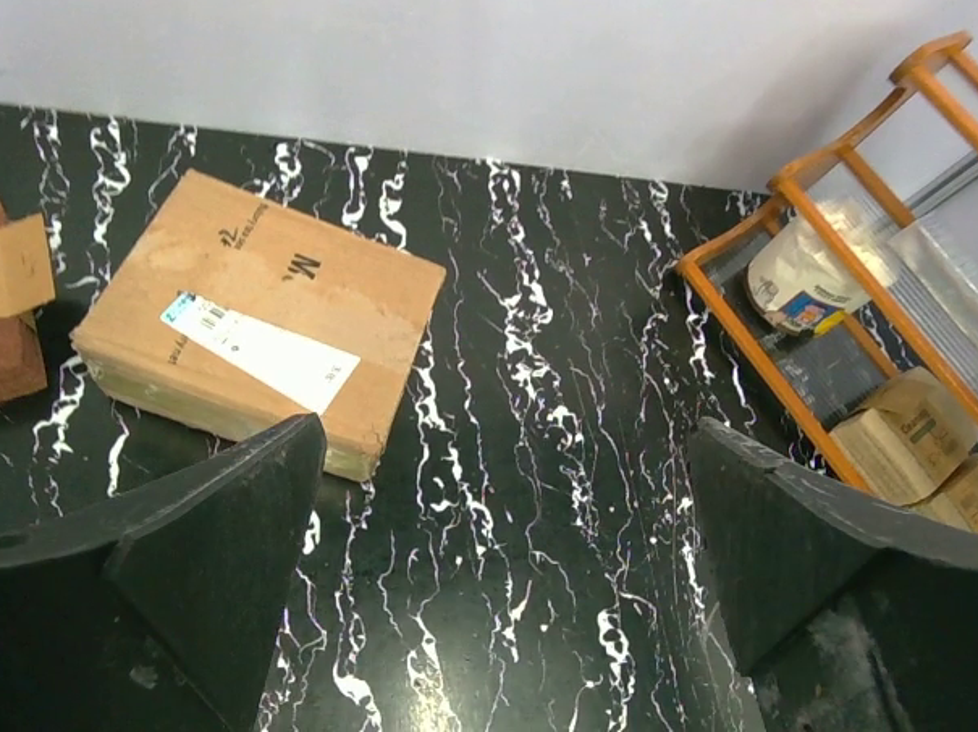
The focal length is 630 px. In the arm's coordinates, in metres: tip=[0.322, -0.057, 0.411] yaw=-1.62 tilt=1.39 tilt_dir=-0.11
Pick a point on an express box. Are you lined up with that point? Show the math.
Express box: at (257, 320)
Spot straight below the gripper: (341, 619)
Gap right in the image ≈ -0.096 m
Gap up in the image ≈ 0.183 m
Image right, in the arm's axes = (cos(yaw), sin(yaw)) = (cos(-1.62), sin(-1.62)) = (-0.049, -0.999)
Image up, in the arm's axes = (-sin(yaw), cos(yaw)) = (0.999, -0.049)
Move = gap right × image right + gap up × image up = -0.096 × (-0.049, -0.999) + 0.183 × (0.999, -0.049) = (0.188, 0.087) m
New position = tip + move = (0.322, -0.057) + (0.188, 0.087) = (0.510, 0.030) m
Distance to move = √(0.188² + 0.087²) = 0.207 m
Lined up (within 0.02 m)? 0.207 ≥ 0.02, so no
